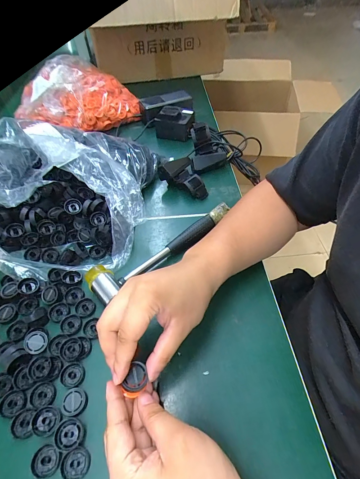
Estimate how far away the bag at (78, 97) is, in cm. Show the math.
Opposite edges: (23, 89), (140, 111)
Physical span ≈ 30.6 cm
Span in the image = √((140 − 23)² + (111 − 89)²) = 119 px
Focal length ≈ 250 px
Depth = focal length × physical span / span in the image = 250 × 30.6 / 119 = 64.3 cm
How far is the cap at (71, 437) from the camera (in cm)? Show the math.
Opposite edges: (69, 418), (69, 450)
Physical span ≈ 3.2 cm
Span in the image = 450 − 418 = 32 px
Depth = focal length × physical span / span in the image = 250 × 3.2 / 32 = 25.0 cm
